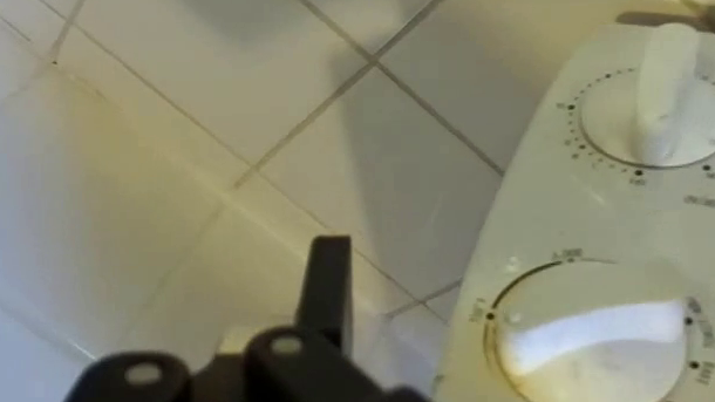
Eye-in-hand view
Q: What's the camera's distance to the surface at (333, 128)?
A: about 15.3 inches
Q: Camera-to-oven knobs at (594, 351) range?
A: about 7.0 inches
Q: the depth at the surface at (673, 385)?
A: about 6.9 inches
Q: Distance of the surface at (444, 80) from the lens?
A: about 13.4 inches
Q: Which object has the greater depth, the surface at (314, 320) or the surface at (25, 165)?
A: the surface at (25, 165)
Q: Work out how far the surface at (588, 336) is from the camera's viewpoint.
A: about 7.0 inches
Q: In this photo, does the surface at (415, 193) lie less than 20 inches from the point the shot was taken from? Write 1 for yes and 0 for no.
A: 1
